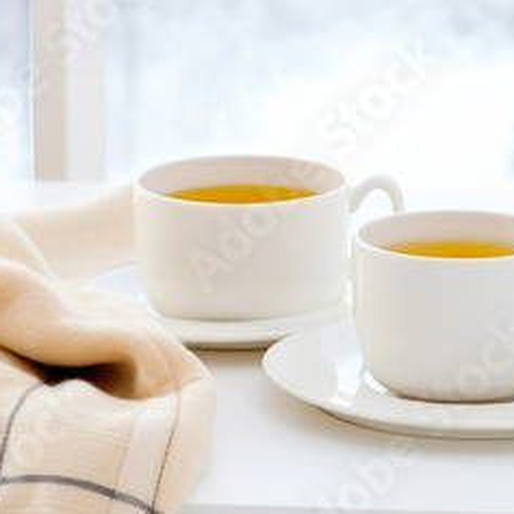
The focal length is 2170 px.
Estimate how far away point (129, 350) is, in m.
0.87
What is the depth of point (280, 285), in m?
0.95
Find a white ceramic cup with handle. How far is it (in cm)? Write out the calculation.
Pixel: (248, 237)
Opposite edges: (137, 250), (402, 207)
Size in the image = sqrt((402 - 137)^2 + (250 - 207)^2) = 268 px
Real size ≈ 11.7 cm
Distance from the camera = focal length * real size / size in the image = 2170 * 11.7 / 268 = 94.7 cm
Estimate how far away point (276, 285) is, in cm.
94.8
